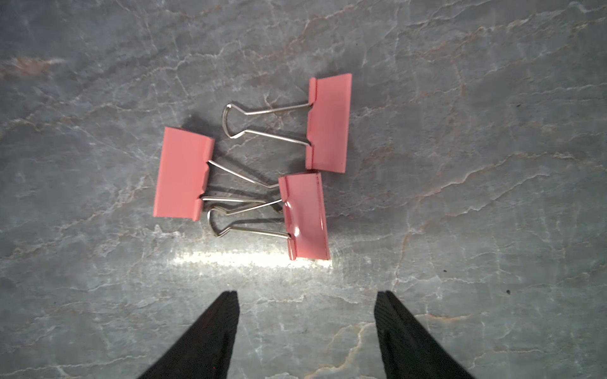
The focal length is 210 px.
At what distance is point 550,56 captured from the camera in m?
0.131

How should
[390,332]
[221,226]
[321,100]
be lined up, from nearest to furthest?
[390,332] → [321,100] → [221,226]

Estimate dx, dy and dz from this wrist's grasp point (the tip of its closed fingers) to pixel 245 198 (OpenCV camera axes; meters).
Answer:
(-0.040, -0.042, 0.046)

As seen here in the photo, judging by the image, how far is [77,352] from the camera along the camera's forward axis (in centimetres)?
16.2

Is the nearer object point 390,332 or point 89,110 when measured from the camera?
point 390,332

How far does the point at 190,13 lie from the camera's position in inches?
5.03

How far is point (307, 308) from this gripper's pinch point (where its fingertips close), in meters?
0.069

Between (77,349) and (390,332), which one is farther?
(77,349)

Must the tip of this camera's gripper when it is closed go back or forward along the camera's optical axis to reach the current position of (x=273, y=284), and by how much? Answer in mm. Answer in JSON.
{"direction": "forward", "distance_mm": 58}

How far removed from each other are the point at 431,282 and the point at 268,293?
0.117 metres

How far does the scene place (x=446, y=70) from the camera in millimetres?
132

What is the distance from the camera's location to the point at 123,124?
137mm

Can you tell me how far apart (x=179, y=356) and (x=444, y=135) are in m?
0.166

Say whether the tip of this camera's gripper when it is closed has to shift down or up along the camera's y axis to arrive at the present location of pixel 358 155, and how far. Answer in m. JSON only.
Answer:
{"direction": "up", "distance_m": 0.068}

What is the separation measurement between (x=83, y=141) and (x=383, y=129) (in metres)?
0.196

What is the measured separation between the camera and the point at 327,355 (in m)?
0.161

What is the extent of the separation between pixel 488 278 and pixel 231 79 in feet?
0.713

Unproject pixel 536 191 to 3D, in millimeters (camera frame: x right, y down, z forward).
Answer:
(155, 4, 143)

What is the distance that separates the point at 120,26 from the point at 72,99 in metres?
0.053

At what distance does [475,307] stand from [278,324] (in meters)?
0.144

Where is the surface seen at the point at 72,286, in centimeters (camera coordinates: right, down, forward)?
(-16.9, 6.9, 15.4)

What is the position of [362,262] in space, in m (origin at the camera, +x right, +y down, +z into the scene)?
(0.040, 0.051, 0.150)

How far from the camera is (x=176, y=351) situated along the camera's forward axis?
0.063 meters

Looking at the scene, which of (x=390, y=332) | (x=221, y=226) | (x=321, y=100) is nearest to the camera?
(x=390, y=332)

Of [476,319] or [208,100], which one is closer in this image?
[208,100]

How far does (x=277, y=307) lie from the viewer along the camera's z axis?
15.5 cm

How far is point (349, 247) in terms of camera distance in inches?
5.86
